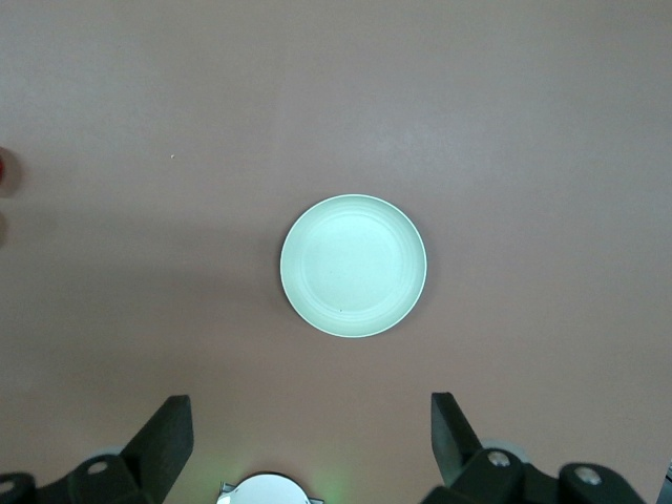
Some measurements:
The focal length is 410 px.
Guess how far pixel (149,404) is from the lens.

69 centimeters

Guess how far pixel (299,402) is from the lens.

69 centimeters

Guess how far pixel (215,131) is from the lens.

61 centimeters

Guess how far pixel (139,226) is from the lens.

64 centimeters

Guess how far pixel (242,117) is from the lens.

61 centimeters

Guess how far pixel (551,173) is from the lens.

62 centimeters

